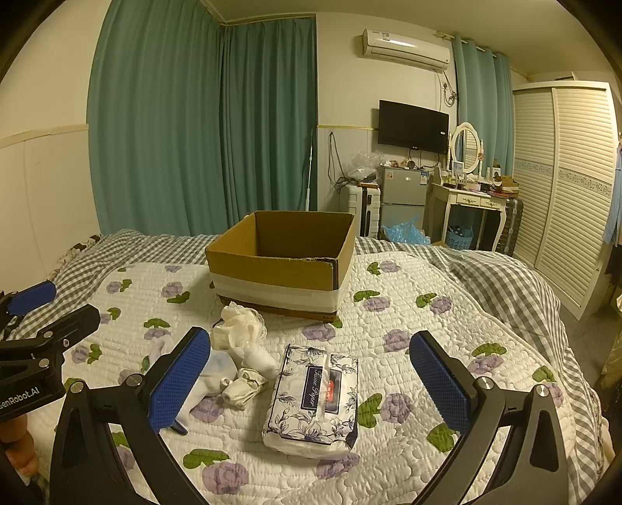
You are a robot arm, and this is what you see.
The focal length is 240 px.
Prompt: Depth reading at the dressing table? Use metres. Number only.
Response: 1.749

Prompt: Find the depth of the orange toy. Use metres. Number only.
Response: Not found

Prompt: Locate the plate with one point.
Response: Not visible

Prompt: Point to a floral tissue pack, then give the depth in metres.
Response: (313, 399), 0.203 meters

